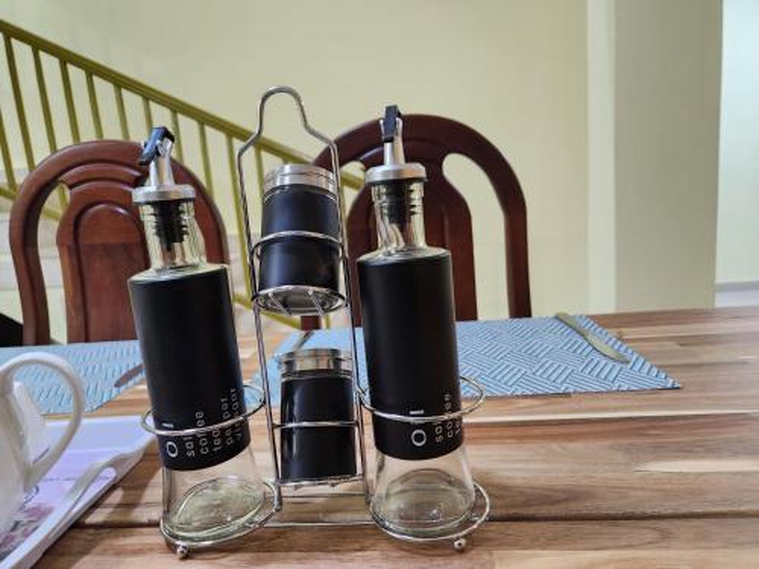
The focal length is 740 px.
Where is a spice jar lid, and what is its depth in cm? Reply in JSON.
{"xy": [314, 361], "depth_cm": 52.5}
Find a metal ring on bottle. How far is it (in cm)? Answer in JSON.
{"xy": [427, 418], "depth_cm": 46.9}
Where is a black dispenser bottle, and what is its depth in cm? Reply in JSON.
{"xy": [410, 355], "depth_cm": 46.7}
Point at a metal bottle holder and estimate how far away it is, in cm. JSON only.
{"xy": [357, 387], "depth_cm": 50.7}
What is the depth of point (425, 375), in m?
0.472
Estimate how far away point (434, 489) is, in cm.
51.4
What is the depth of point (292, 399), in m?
0.514
